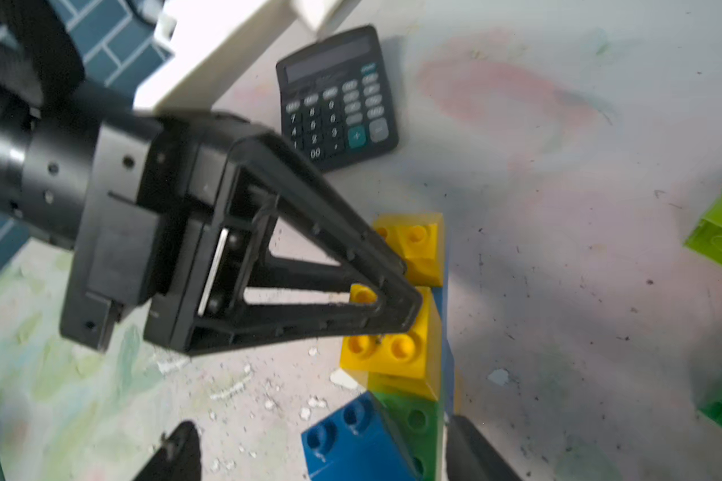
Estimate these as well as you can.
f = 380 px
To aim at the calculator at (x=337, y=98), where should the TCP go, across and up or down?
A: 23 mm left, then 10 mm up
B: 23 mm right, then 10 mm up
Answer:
B
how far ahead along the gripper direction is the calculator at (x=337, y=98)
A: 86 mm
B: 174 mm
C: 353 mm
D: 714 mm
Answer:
C
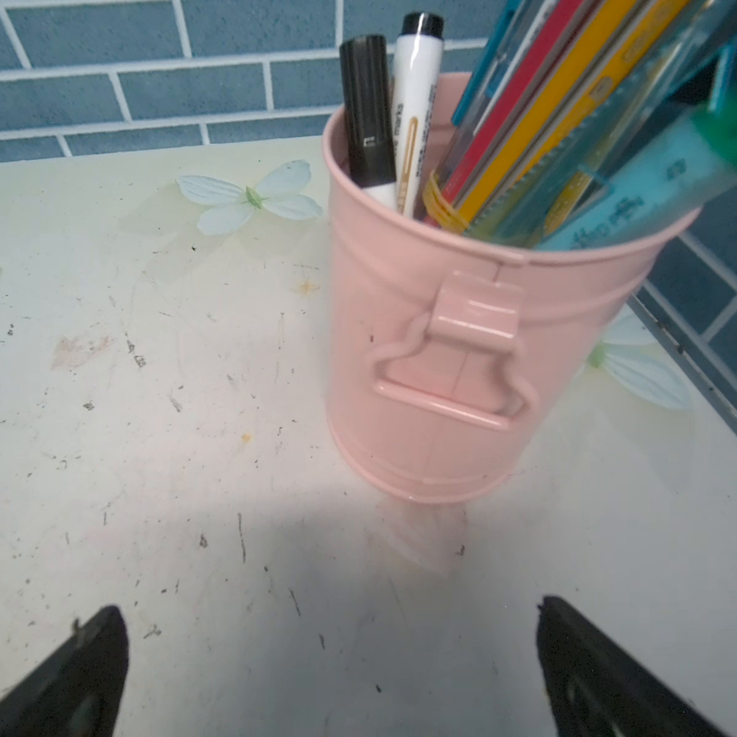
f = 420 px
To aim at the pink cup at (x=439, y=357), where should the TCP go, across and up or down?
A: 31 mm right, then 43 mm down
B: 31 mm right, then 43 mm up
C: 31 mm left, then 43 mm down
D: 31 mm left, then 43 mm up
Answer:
B
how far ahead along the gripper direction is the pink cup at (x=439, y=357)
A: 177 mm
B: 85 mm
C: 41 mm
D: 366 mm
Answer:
C
